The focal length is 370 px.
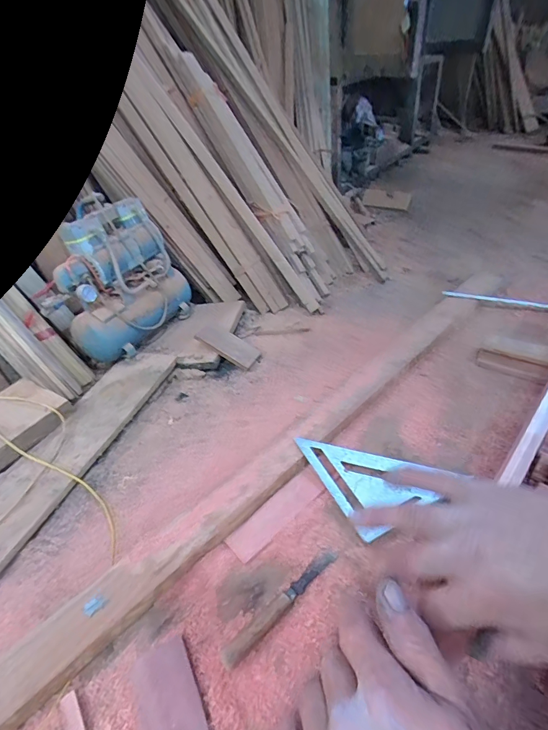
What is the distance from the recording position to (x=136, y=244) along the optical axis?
1310mm

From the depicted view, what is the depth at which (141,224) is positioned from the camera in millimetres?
1318

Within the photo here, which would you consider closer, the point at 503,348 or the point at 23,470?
the point at 23,470

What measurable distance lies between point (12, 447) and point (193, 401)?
49.3 cm

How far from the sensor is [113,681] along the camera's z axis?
631 mm

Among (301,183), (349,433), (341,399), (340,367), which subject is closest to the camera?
(349,433)

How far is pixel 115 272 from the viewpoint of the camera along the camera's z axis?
124.6cm

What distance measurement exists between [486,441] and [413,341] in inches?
17.76

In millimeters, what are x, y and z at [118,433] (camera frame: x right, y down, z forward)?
(-451, 201, 1087)

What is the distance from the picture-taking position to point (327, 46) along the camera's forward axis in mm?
2035

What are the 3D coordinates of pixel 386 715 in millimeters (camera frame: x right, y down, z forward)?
(54, 169, 178)

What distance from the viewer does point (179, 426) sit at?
1112 mm

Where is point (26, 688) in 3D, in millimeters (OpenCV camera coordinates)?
(-396, 519, 595)

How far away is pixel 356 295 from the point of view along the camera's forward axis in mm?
1598

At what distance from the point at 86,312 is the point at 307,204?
1046 mm

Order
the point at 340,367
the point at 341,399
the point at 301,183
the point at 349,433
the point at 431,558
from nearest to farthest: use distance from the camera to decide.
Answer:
1. the point at 431,558
2. the point at 349,433
3. the point at 341,399
4. the point at 340,367
5. the point at 301,183

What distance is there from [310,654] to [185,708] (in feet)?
0.705

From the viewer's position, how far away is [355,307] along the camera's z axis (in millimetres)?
1524

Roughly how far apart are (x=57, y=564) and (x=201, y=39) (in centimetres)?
198.0

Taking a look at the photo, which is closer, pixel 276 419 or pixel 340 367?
pixel 276 419

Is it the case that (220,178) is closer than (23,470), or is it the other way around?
(23,470)

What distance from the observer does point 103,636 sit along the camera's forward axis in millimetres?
651

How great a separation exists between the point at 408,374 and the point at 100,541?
0.931 meters
